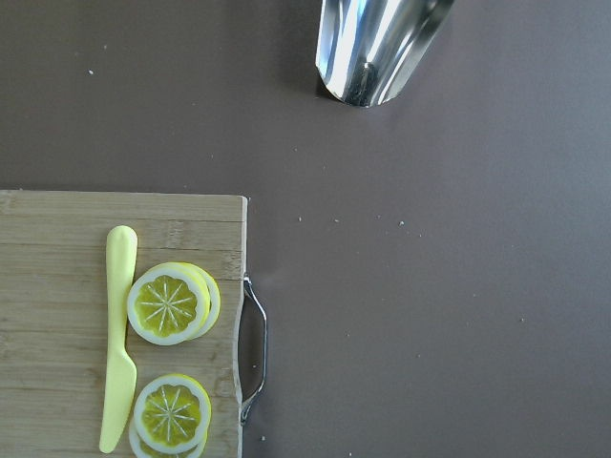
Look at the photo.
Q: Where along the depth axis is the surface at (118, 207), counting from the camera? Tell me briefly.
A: Close to 34.2 centimetres.
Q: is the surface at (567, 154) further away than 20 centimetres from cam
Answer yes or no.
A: yes
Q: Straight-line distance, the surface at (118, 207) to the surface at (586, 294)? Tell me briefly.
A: roughly 37.5 centimetres
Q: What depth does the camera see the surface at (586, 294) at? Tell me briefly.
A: Roughly 35.2 centimetres.
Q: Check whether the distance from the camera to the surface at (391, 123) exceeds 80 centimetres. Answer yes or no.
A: no
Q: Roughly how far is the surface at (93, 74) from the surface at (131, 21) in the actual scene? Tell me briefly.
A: About 5.4 centimetres.
